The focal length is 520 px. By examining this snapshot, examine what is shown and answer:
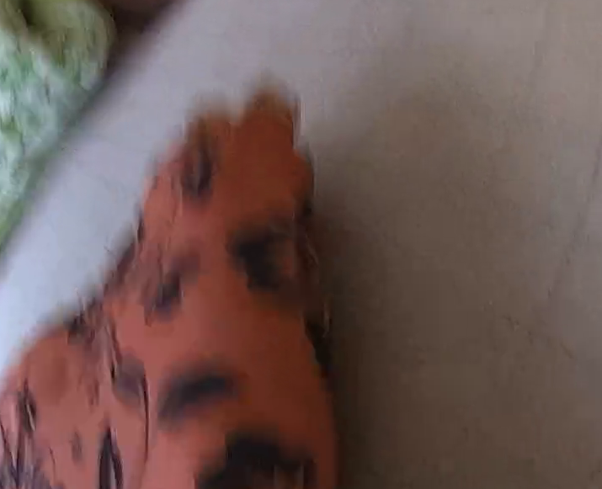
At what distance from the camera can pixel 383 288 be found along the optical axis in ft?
0.659

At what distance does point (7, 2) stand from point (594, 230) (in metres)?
0.566

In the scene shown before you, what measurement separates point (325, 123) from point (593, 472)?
19.8cm

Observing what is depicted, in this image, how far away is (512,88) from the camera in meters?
0.196

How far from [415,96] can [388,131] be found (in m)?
0.022

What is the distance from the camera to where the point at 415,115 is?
0.225 metres

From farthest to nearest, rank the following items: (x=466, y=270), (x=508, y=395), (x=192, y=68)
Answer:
(x=192, y=68), (x=466, y=270), (x=508, y=395)

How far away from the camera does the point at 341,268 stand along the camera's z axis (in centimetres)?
22.0

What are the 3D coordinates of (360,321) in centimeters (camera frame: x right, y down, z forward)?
(2.3, 2.9, 20.1)

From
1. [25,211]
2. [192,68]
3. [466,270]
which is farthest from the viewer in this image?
[25,211]

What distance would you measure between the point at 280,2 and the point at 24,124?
288 millimetres

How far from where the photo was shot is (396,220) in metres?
0.209

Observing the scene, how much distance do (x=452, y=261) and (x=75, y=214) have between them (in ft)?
1.318

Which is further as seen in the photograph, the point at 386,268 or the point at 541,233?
the point at 386,268

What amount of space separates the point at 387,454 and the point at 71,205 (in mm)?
438

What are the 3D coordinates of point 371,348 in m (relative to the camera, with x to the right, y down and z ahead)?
(0.027, 0.038, 0.193)

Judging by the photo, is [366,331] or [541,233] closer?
[541,233]

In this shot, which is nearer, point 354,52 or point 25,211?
point 354,52

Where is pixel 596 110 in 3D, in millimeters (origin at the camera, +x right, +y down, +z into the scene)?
(109, -56, 167)

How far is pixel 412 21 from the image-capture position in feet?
0.820

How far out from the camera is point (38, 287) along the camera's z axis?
1.603 ft

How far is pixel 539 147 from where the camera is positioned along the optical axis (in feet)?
0.584

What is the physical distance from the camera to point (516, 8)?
20.8cm
